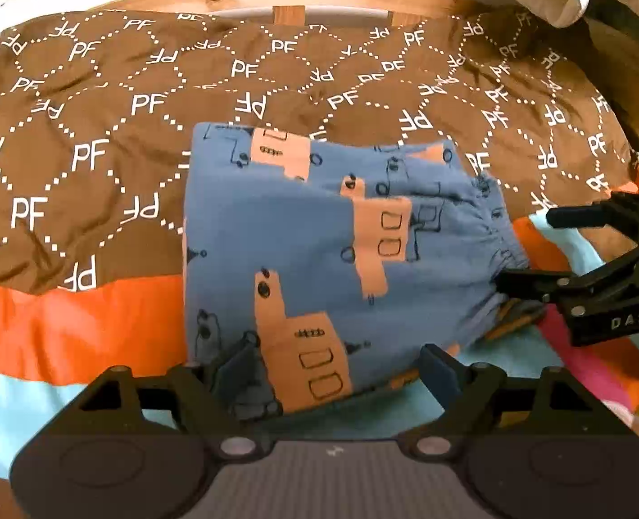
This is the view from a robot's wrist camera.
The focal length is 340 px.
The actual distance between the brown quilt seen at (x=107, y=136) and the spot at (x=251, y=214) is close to 0.164m.
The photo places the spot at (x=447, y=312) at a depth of 0.180m.
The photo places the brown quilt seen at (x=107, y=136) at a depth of 0.224m.
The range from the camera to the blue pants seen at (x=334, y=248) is 0.187m.
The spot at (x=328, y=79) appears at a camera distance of 0.376m.
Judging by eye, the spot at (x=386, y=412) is 0.157m from the camera.
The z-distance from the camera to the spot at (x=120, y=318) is 0.178m.
